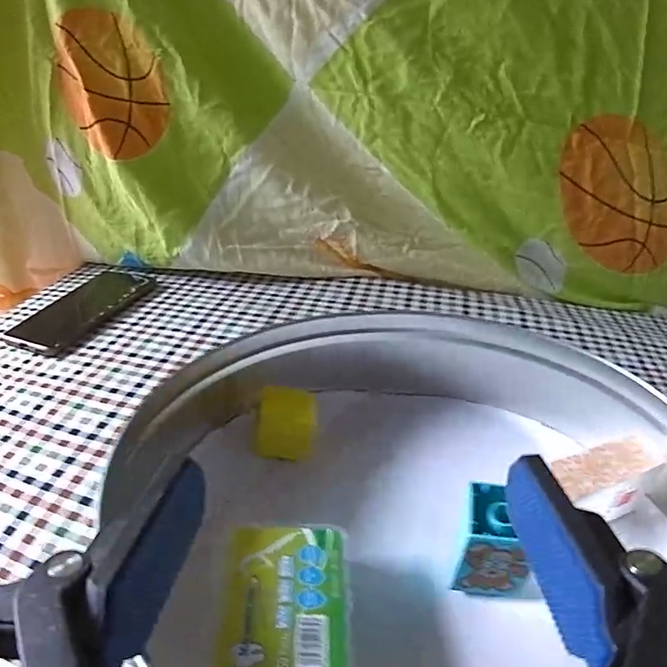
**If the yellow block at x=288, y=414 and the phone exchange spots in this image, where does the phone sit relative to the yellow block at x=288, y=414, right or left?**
right

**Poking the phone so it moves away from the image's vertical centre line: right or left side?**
right

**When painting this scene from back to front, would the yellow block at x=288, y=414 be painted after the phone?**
yes

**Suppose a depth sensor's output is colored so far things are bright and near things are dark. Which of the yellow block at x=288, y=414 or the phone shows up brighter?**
the phone

